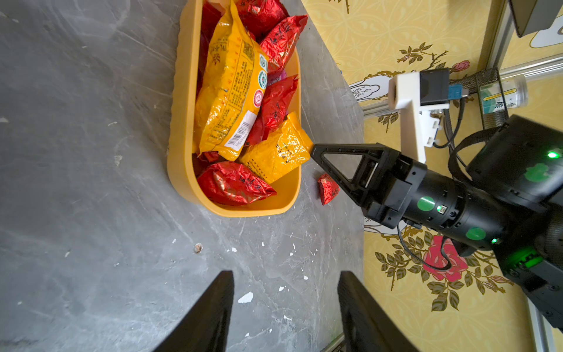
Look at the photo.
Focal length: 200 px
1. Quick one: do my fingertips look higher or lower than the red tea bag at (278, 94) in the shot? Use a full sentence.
In the shot, the fingertips appear lower than the red tea bag at (278, 94).
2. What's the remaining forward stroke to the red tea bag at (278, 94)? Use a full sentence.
Looking down the gripper's axis, the fingertips are behind the red tea bag at (278, 94) by 165 millimeters.
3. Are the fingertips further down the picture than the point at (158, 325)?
Nope.
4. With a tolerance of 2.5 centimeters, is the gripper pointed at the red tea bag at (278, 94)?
Nope
